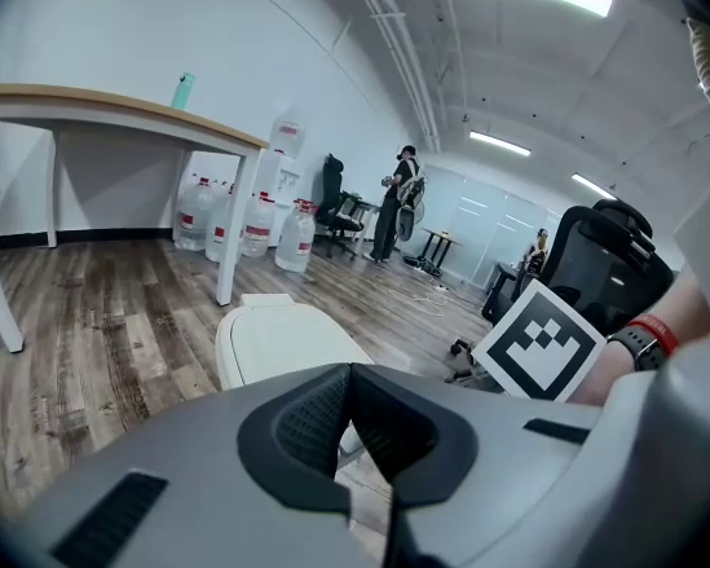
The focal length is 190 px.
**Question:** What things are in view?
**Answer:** Table, green bottle, water jugs, office chairs, person, square marker, gripper

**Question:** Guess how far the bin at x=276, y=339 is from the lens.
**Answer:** about 0.30m

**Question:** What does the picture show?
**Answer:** A gripper's view of an office space with a table, water jugs, black chairs and a person standing in the background.

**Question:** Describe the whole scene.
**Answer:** A gray gripper is in the foreground of a bright office with wood-look flooring, just above a pale lidded object. A table with a green bottle on it stands on the left, with large water jugs on the floor nearby. Black office chairs and a person with a backpack are further back, and an arm with a watch is on the right beside a black and white marker.

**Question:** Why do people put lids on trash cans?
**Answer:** Lids help keep smells in and pests out.

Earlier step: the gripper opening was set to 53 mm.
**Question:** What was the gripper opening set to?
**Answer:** The gripper opening was set to 53 mm.

